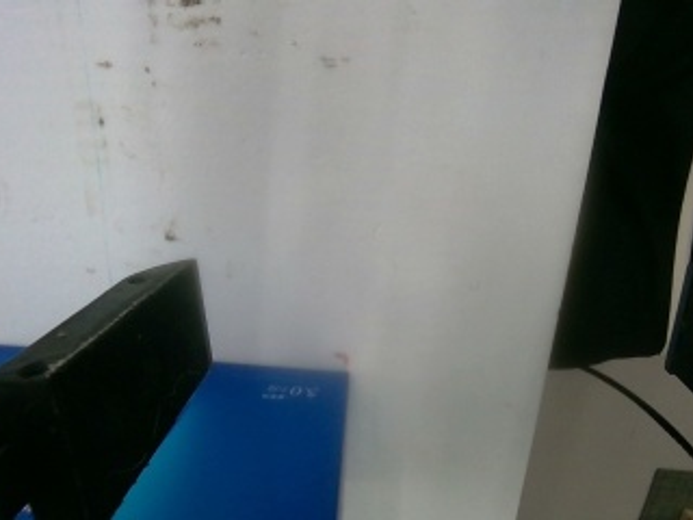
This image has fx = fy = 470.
The estimated depth of the blue box at 256,432 from the camera is 10.3 in.
The camera sees point 633,343 at a depth of 15.9 in.
From the viewpoint of this photo, point 507,291 is 12.0 in away.
Between point 471,92 and point 74,304, the one lying at greater depth is point 74,304.
Between point 566,406 and point 63,57, the one that lies farther from the camera is point 566,406.
The estimated depth of point 685,252 from the camera is 13.9 in.
